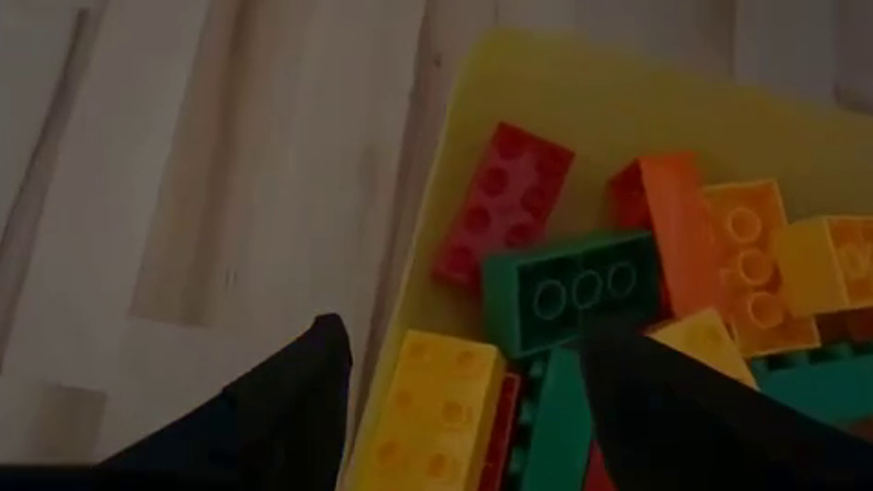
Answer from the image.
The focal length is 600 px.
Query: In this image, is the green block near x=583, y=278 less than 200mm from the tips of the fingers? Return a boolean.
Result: true
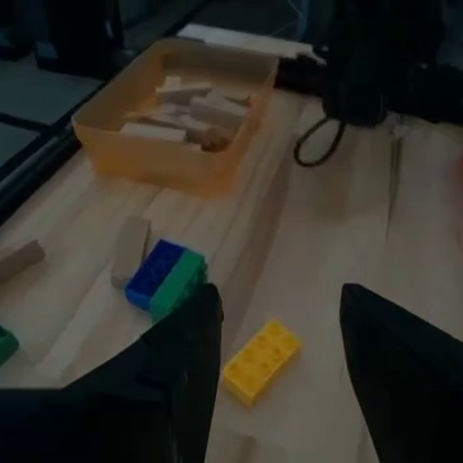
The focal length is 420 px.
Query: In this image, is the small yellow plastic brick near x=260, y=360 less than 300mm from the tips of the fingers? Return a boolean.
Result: true
